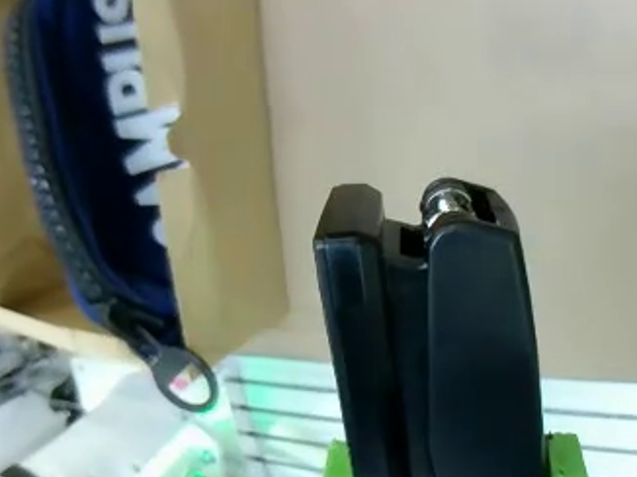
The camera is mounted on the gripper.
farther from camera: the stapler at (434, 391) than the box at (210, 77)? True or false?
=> false
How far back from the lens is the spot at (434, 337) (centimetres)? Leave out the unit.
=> 11.0
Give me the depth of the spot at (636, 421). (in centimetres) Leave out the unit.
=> 46.3
